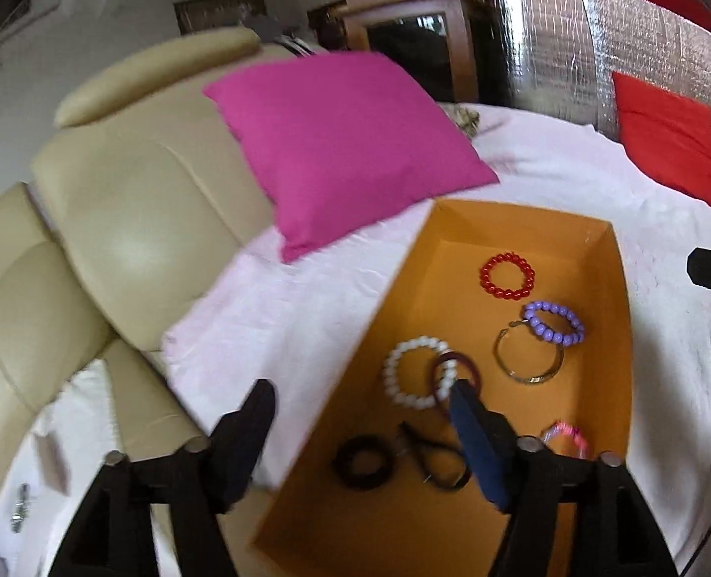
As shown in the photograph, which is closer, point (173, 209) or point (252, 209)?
point (173, 209)

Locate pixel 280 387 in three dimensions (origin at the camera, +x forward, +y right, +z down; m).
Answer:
(0.274, -0.071, 0.093)

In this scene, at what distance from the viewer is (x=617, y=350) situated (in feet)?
0.525

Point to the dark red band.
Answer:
(461,361)

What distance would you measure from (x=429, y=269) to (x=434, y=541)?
0.256m

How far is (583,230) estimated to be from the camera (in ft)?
0.792

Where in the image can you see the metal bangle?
(527, 362)

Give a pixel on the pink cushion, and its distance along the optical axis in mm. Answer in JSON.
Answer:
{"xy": [340, 148], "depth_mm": 375}

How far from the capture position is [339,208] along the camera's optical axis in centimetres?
38.5

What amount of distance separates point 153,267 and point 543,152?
72.0cm

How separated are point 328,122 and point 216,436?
16.08 inches

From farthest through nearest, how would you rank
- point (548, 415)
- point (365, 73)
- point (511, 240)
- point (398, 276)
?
1. point (365, 73)
2. point (511, 240)
3. point (398, 276)
4. point (548, 415)

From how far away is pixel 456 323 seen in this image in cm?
26.5

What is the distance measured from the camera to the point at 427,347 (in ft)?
0.844

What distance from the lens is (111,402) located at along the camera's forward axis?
0.294 m

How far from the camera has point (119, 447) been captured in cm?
23.2

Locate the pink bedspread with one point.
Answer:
[683,362]

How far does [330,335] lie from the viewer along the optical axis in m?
0.299

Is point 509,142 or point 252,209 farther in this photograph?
point 509,142

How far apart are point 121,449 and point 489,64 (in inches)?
51.38

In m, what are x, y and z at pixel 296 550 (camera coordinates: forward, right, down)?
(0.149, -0.042, 0.179)
